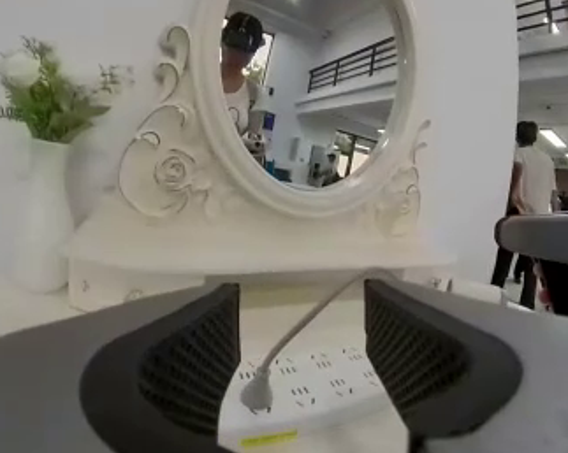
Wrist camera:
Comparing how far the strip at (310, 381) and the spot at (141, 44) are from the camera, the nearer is the strip at (310, 381).
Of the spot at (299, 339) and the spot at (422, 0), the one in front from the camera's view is the spot at (299, 339).
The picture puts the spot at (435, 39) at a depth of 534 mm.
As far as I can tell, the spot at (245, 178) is 441 mm from the camera.
